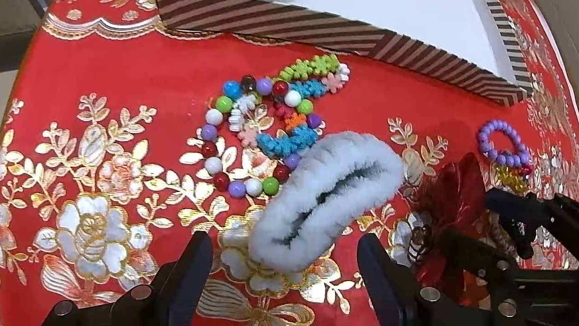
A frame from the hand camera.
Input: Of left or right, which half of the picture contains the part of the striped tray near <181, 10>?
Output: Left
Input: To protect a centred gripper from the striped tray near <181, 10>, on which side should a bumper pad go, right or left?
Output: Left
